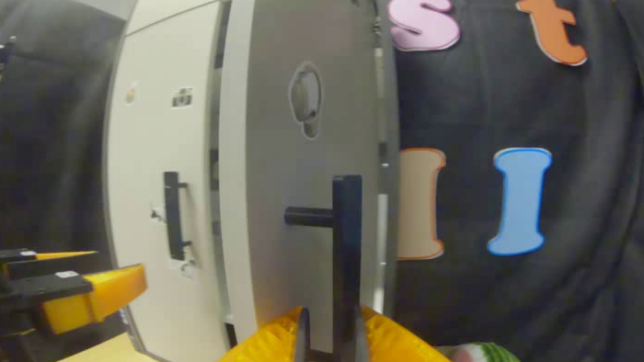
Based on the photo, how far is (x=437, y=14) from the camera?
62.4 cm

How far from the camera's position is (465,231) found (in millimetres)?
656

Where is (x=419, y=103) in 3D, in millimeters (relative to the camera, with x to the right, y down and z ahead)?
(235, -216, 667)

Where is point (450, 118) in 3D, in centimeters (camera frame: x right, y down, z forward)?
(30.6, -17.0, 64.4)

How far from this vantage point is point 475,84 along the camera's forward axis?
61.2cm

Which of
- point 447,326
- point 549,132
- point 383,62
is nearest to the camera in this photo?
point 383,62

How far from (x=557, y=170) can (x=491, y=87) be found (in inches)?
11.14

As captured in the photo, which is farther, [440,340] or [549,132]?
[440,340]

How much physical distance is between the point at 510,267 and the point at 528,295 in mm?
130

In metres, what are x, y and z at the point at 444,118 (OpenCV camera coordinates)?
(0.293, -0.173, 0.648)

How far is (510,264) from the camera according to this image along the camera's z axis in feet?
2.026

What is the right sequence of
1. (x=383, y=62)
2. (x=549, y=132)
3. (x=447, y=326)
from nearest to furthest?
(x=383, y=62) < (x=549, y=132) < (x=447, y=326)

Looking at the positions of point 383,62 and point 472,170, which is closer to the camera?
point 383,62

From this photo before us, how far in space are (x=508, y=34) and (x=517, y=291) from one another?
776mm

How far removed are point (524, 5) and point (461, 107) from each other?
0.426 metres

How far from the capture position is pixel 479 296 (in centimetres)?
65.8

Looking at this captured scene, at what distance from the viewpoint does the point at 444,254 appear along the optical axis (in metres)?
0.680

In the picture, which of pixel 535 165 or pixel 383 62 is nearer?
pixel 383 62

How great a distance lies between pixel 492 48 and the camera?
0.581 metres

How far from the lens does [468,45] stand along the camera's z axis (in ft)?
1.991

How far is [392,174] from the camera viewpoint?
0.333m

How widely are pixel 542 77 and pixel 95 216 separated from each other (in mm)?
1273

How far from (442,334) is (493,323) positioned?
0.518 ft
